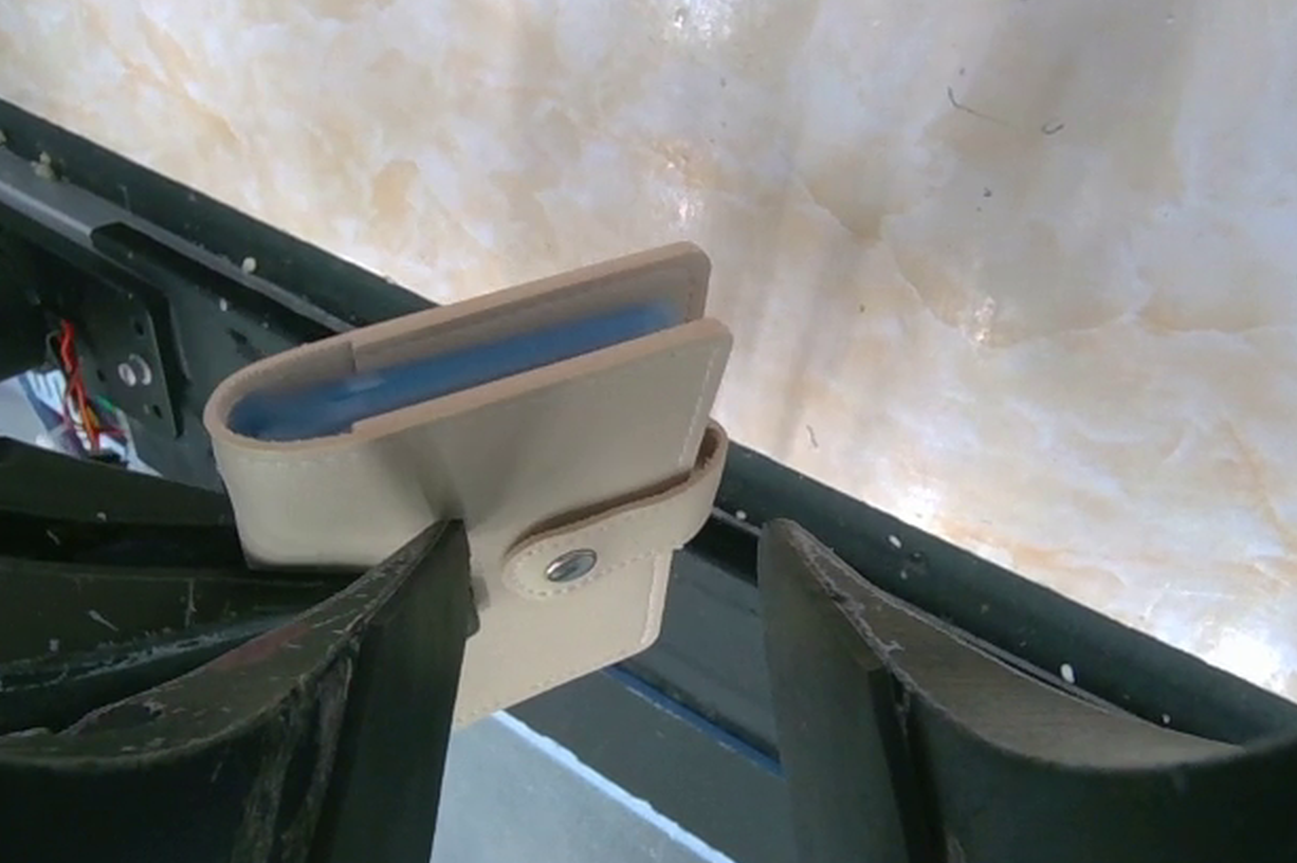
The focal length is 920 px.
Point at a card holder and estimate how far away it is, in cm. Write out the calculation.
Position in the image: (565, 455)
Endpoints: (270, 566), (724, 436)
Size in the image = sqrt((724 - 270)**2 + (566 - 436)**2) = 472 px
Physical size ~ 7.7 cm
Distance from the camera = focal length * physical size / size in the image = 920 * 7.7 / 472 = 15.0 cm
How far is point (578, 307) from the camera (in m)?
0.14
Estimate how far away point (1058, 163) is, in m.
0.16
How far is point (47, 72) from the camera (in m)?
0.33
